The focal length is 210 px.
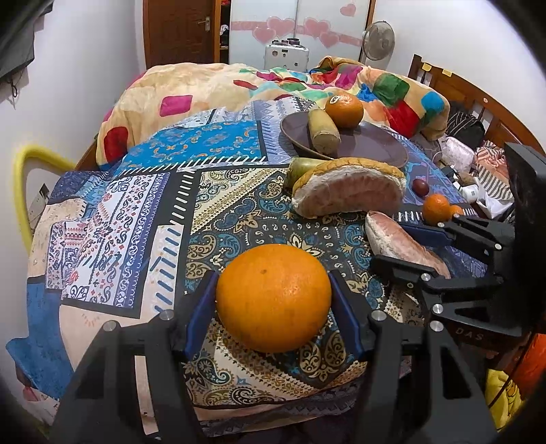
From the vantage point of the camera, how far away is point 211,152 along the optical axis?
9.82 inches

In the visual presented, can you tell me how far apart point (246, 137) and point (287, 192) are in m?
0.132

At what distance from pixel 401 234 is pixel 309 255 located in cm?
9.5

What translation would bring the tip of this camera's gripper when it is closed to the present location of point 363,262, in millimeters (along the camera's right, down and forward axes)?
(72, -1, 25)

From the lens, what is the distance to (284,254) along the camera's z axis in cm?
10.4

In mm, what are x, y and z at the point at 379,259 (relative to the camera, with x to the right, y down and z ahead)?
(78, 29, 139)

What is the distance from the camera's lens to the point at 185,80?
53.7 centimetres

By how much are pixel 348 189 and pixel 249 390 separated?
0.541ft

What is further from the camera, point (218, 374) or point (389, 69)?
point (389, 69)

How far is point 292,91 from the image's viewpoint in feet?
1.964

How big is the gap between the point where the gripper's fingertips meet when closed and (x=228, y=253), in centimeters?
4.5

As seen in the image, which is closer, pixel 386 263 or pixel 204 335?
pixel 204 335

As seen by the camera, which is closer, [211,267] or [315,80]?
[211,267]

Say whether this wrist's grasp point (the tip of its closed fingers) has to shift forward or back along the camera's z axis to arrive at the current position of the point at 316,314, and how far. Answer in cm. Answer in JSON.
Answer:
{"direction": "back", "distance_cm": 4.3}

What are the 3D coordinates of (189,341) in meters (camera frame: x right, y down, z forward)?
(-0.031, 0.044, 0.063)

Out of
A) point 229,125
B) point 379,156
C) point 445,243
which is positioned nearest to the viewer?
point 445,243

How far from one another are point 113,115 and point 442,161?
1.362m

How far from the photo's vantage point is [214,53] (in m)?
1.407

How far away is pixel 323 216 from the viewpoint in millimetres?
190

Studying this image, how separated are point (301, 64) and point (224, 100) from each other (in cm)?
134.5

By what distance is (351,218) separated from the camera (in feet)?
0.618

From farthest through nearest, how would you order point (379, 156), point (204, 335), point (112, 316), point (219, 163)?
point (379, 156), point (219, 163), point (112, 316), point (204, 335)

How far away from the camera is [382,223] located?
16.2 cm

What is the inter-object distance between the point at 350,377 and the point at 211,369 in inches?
3.54

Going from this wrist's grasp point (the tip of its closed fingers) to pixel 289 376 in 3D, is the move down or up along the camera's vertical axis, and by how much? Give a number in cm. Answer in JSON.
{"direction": "down", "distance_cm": 5.9}

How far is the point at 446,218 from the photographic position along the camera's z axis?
6.79 inches

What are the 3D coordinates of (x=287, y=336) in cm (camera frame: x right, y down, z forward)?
(0.6, 5.1, 8.2)
